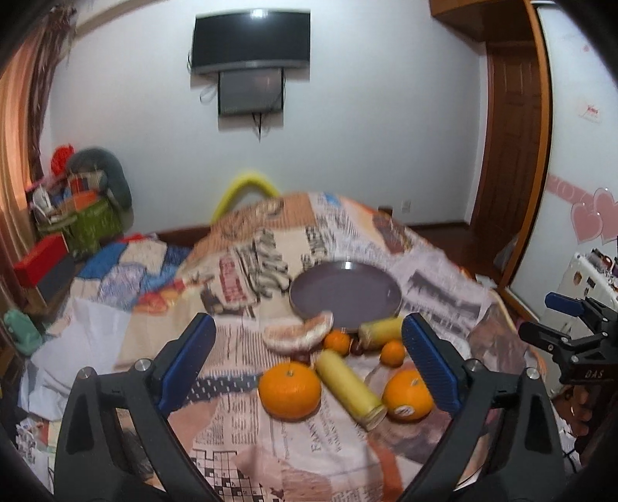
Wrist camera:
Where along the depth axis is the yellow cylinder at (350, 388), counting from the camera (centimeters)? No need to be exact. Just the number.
22
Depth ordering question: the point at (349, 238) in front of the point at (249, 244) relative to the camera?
No.
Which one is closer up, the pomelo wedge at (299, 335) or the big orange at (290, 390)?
big orange
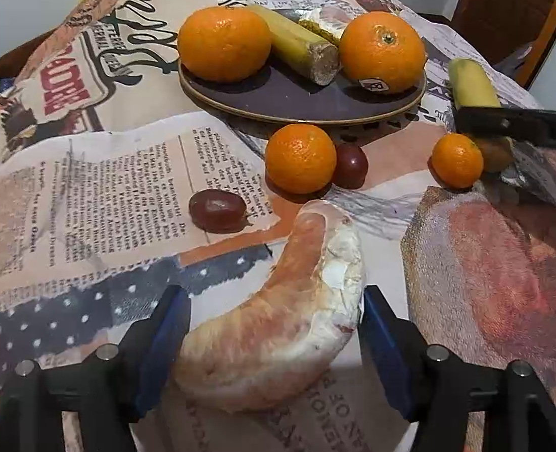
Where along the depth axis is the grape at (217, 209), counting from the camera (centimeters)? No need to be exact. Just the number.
13
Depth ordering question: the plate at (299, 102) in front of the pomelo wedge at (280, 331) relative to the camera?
No.
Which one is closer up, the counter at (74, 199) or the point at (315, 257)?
point at (315, 257)
